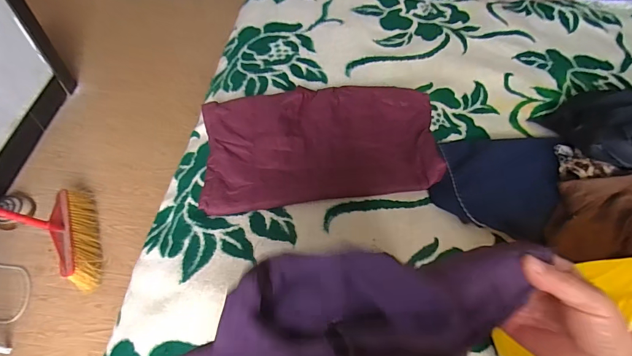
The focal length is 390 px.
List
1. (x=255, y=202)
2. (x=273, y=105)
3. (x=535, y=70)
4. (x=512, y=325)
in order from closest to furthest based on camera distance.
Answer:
(x=512, y=325) < (x=255, y=202) < (x=273, y=105) < (x=535, y=70)

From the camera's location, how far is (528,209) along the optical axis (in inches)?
30.72

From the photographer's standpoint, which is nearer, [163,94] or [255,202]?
[255,202]

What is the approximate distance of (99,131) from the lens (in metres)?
1.583

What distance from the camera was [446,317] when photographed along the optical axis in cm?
24.2

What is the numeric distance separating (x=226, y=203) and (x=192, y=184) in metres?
0.119

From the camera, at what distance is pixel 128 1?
2.146m

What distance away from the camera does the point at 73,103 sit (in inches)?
65.68

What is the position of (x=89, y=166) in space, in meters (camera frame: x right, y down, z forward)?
(-0.885, -0.044, 1.506)

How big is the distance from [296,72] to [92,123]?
103.8cm

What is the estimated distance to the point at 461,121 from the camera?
100.9 cm

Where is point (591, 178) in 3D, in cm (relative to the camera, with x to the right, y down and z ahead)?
(51.8, 0.2, 72.4)

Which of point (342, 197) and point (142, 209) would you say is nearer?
point (342, 197)

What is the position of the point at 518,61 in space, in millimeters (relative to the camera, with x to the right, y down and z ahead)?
(588, -337, 1119)

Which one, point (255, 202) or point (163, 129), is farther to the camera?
point (163, 129)

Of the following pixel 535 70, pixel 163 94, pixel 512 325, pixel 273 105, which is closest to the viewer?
pixel 512 325

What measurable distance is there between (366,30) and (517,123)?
0.512 meters

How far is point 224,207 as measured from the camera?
0.809 metres

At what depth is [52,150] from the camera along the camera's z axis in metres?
1.531

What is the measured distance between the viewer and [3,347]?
1.103 meters

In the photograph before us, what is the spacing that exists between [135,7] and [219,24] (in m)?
0.500

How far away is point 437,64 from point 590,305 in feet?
3.097

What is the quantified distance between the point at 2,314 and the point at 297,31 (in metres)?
1.293
